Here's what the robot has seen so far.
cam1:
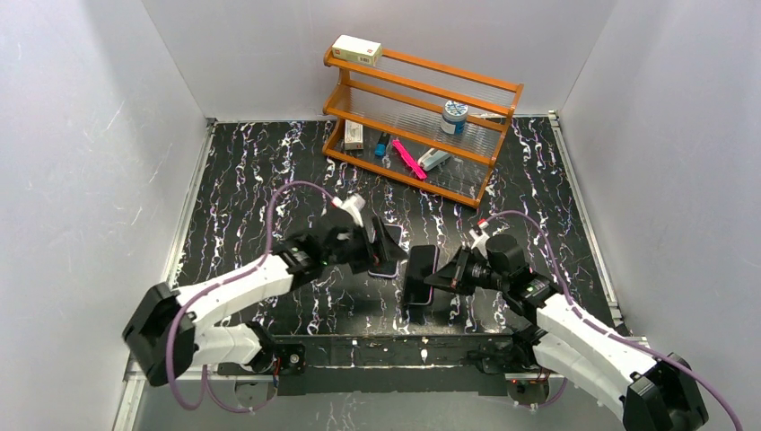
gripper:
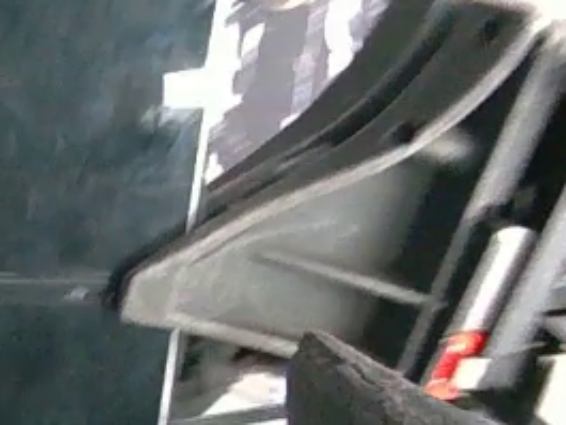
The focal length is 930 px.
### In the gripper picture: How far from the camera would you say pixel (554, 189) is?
0.253 m

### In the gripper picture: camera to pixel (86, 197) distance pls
0.214 m

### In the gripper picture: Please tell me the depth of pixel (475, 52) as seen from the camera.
0.244 m

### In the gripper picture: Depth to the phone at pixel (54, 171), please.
0.207 m

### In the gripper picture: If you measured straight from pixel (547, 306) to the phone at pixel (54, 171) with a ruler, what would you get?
0.149 m

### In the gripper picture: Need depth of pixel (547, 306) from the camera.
0.282 m

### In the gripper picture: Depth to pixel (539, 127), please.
0.249 m

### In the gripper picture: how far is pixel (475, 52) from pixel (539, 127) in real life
0.025 m

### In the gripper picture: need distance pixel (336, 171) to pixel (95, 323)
0.070 m

